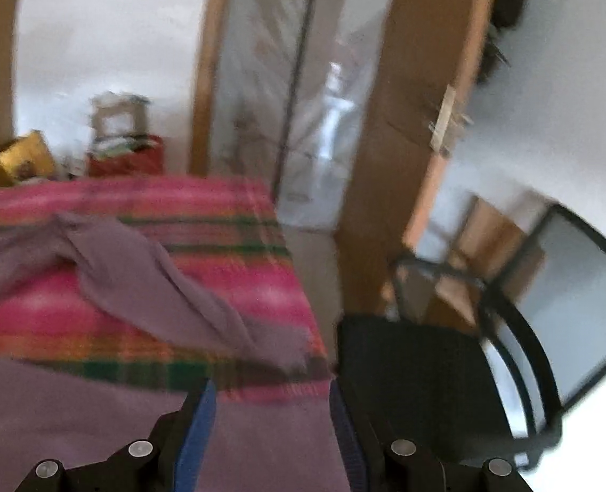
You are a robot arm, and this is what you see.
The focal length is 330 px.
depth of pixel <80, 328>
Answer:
26.1cm.
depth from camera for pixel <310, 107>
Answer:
166.0cm.
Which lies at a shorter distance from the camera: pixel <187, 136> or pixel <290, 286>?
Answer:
Pixel <290, 286>.
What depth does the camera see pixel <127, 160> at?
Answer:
111.1cm.
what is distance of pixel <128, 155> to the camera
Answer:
110.5cm.
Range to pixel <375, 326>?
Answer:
79.7cm.
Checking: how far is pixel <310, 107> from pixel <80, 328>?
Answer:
164.6cm.
